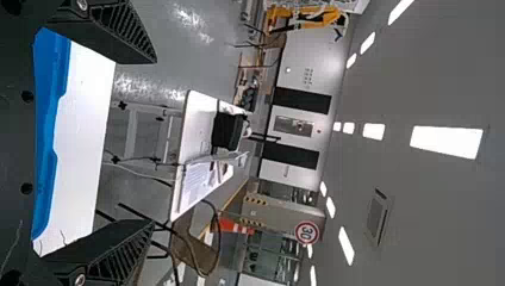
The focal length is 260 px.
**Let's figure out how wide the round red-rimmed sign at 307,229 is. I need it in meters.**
about 0.420m

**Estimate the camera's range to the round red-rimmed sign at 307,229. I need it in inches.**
about 189.8in

